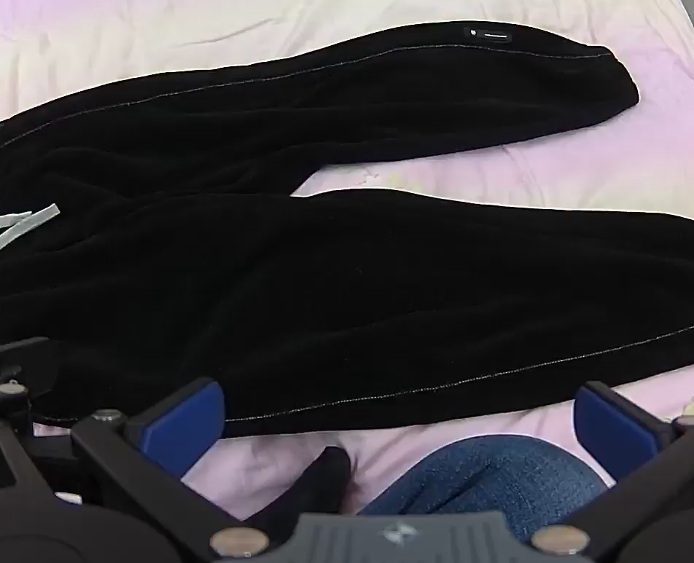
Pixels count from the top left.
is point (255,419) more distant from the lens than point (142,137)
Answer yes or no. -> no
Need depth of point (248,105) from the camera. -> 61.6 cm
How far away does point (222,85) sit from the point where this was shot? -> 63.4 cm
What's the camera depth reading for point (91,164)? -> 56.3 cm
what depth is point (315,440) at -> 44.5 cm
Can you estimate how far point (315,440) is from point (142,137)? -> 40.1 cm
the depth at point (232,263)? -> 49.0 cm
